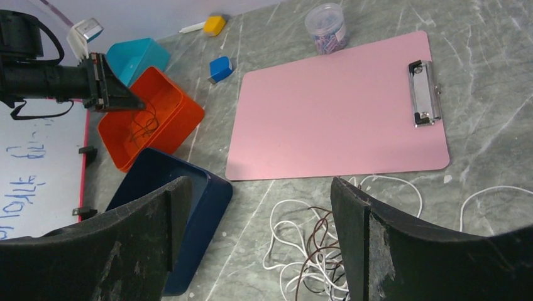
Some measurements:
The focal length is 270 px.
Only counting the approach direction, the navy tray near (158, 167) is forward of the fingertip plane by 220 mm.
I need to move sideways to line up with the navy tray near (158, 167), and the move is 208 mm left.
